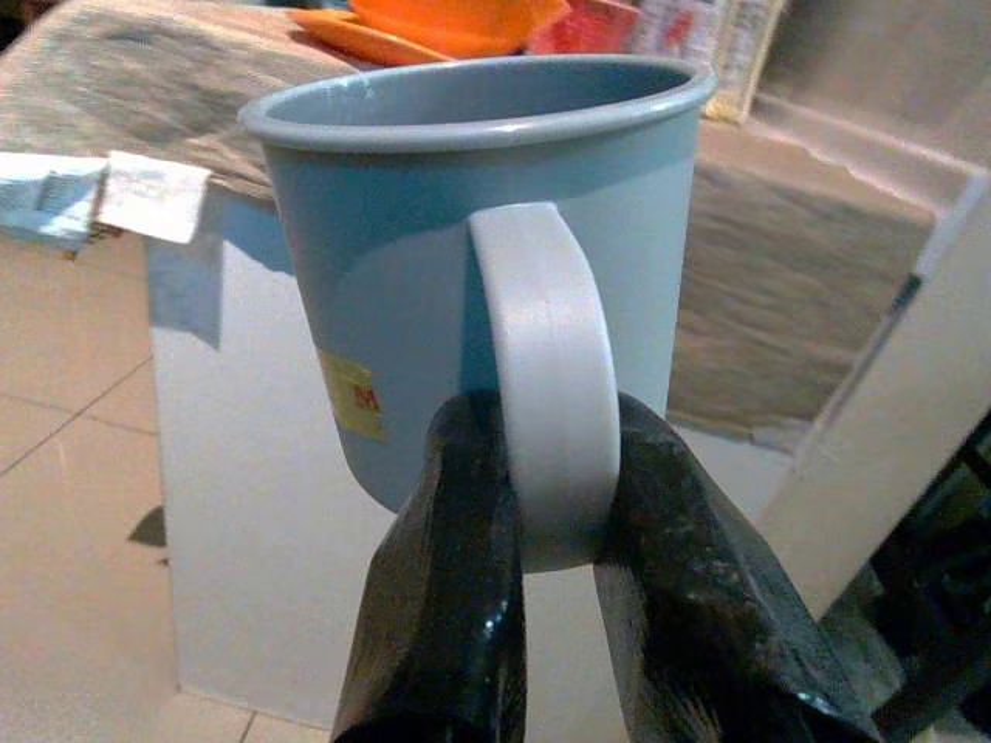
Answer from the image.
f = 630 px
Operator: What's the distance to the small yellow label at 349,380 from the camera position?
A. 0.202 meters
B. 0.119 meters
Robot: B.
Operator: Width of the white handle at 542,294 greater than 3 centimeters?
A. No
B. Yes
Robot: A.
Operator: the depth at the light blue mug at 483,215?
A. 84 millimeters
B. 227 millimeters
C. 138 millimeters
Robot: A.
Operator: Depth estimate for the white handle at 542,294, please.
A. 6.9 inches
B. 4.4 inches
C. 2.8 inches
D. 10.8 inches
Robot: C.
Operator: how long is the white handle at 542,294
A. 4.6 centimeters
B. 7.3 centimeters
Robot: A.
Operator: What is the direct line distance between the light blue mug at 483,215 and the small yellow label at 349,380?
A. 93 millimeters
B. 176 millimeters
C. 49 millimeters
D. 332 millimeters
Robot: C.
